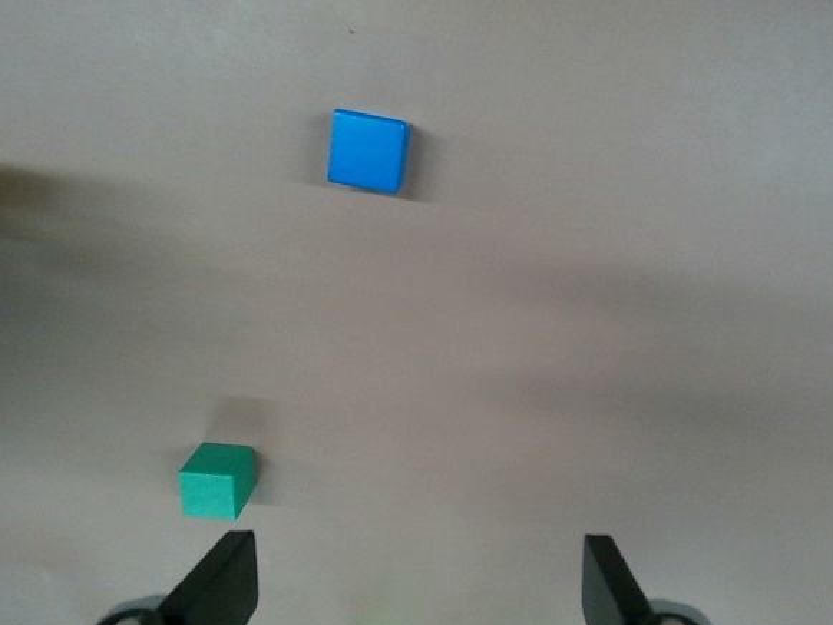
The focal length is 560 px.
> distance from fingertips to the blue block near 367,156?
Distance is 302 mm.
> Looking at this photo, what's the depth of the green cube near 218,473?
It's roughly 491 mm from the lens.
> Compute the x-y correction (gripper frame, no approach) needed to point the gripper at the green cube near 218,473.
The gripper should go 203 mm to the left and 91 mm down.
